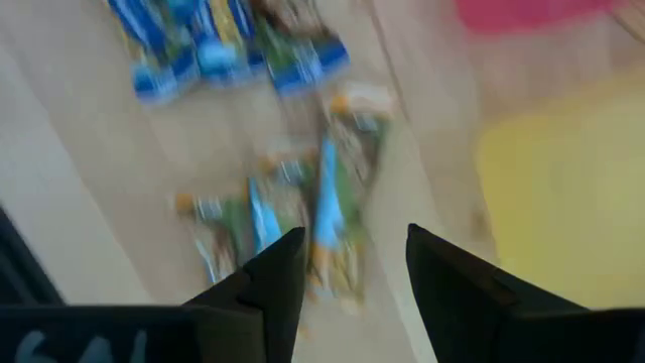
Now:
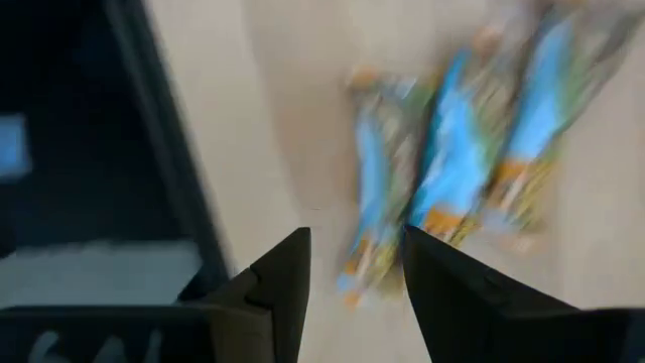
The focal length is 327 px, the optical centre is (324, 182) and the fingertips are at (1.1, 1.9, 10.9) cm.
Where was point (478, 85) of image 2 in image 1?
[275, 195]
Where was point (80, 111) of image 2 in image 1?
out of view
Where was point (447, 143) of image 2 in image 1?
[268, 240]
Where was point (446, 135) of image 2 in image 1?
[265, 235]
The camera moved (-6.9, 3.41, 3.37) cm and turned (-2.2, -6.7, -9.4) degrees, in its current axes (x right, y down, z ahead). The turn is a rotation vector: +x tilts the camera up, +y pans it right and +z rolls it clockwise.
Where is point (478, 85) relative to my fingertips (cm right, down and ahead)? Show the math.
In image 1: (275, 195)
Lens distortion: small
Corrected for the turn = (275, 195) rotated by (2.2, 6.7, 9.4) degrees = (313, 177)
Parallax in x = 313 - 478 = -165 px
Pixels from centre = 313 - 324 = -11 px
Depth = (focal length * move right - pixels from centre * move ahead) / parallax = (327 * (-6.9) - (-11) * 3.37) / (-165) = (-2256.3 - (-37.07)) / (-165) = -2219.23 / (-165) = 13.4 cm
Right of the camera = (x - centre x) * depth / focal length = (478 - 324) * 13.4 / 327 = 6.3 cm
Down from the camera = (y - centre y) * depth / focal length = (85 - 182) * 13.4 / 327 = -4.0 cm
Offset = (right, down, depth) - fingertips = (6.3, -4.0, 13.4) - (1.1, 1.9, 10.9) = (5.2, -5.9, 2.5) cm
Would the fingertips close on that exact spot? no
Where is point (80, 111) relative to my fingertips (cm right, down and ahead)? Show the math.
In image 1: out of view, so can't triangulate
Depth ≈ 15.7 cm
Right of the camera ≈ -11.9 cm
Down from the camera ≈ -3.5 cm
Offset = (right, down, depth) - fingertips = (-11.9, -3.5, 15.7) - (1.1, 1.9, 10.9) = (-13.0, -5.4, 4.8) cm
Would the fingertips close on that exact spot? no
